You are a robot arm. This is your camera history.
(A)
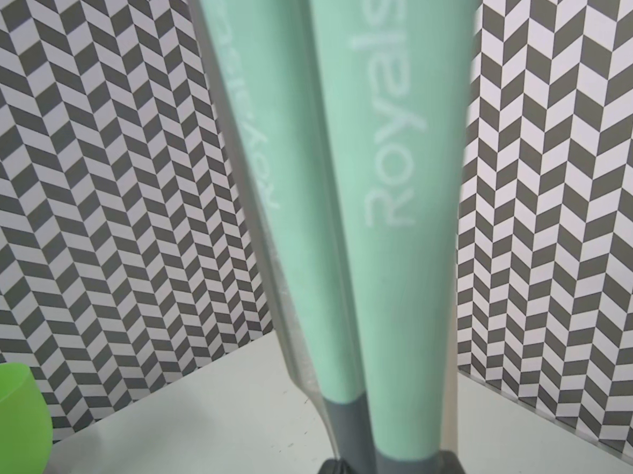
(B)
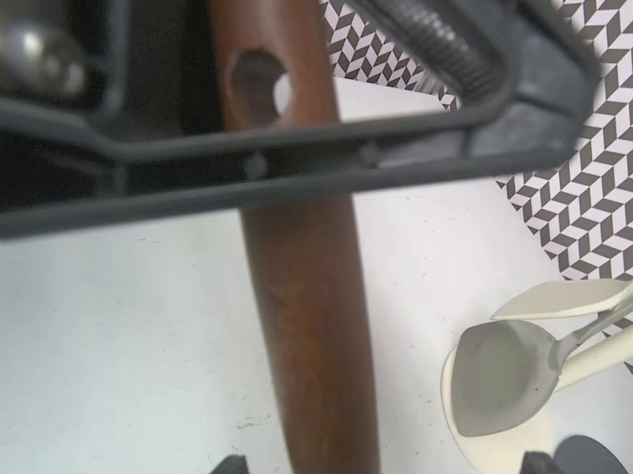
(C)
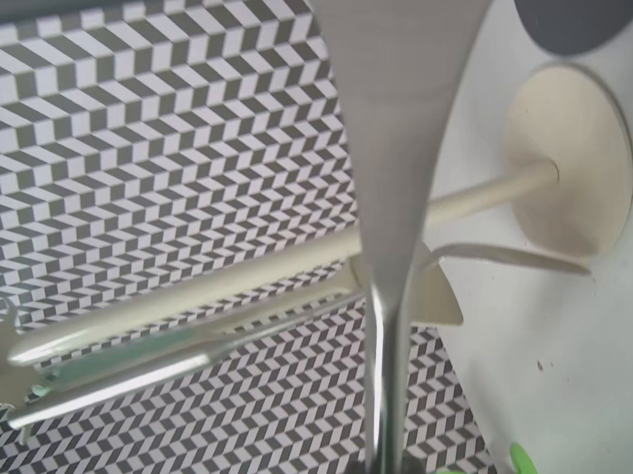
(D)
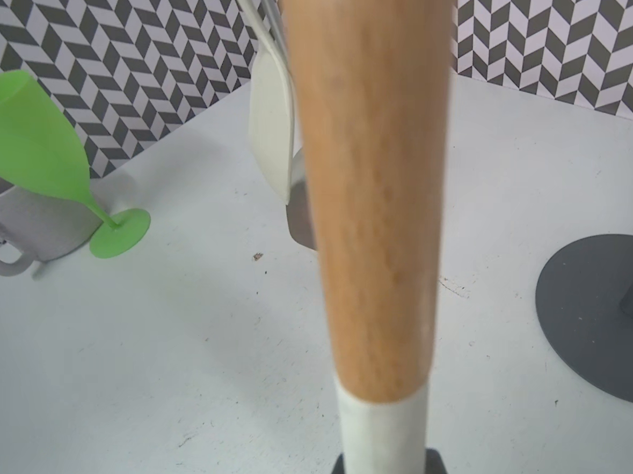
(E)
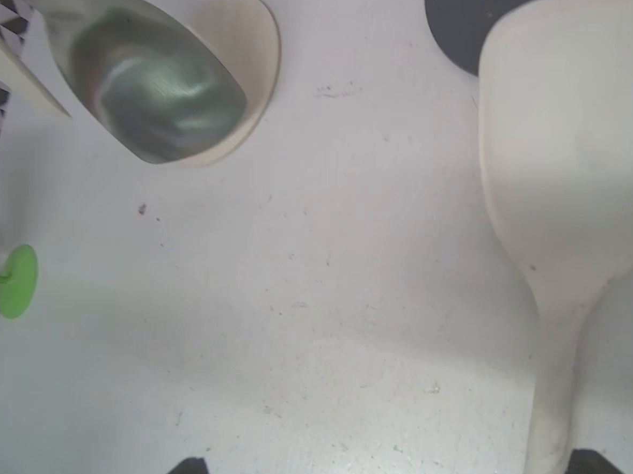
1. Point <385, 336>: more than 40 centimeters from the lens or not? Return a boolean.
false
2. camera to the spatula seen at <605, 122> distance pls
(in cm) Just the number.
15.0
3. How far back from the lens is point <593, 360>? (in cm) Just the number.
14.8
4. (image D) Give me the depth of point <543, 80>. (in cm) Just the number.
41.8
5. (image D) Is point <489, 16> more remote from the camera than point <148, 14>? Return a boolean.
false
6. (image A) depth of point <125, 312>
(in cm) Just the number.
58.3
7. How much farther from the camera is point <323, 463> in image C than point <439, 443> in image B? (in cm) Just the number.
32.8
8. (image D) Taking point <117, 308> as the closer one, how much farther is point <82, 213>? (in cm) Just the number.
7.4
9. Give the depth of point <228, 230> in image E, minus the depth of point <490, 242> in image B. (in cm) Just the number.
-24.7
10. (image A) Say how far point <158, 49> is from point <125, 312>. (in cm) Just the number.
36.1
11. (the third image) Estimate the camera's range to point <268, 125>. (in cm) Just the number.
52.8
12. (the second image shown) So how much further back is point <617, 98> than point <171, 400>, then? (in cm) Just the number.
17.9
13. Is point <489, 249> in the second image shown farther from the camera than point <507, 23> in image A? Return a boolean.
true
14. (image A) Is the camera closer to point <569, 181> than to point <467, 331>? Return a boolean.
true
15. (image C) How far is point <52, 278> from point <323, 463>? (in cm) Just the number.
54.2
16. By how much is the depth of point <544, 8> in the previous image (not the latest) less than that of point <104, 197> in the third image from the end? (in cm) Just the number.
16.6
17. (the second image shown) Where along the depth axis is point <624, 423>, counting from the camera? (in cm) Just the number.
40.7
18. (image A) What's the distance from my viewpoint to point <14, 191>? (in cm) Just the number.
48.2
